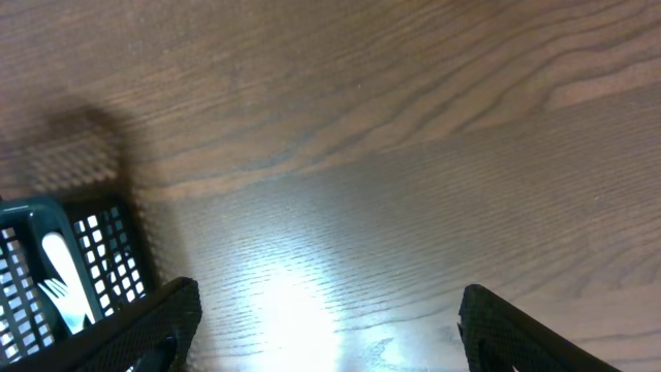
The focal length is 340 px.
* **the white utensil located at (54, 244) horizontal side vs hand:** left
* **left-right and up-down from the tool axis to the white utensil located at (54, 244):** 26 cm left; 11 cm down
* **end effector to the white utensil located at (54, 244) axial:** 19 cm
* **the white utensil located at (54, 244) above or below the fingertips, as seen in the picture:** above
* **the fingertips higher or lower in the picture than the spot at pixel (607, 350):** higher
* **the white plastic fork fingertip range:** 35 cm
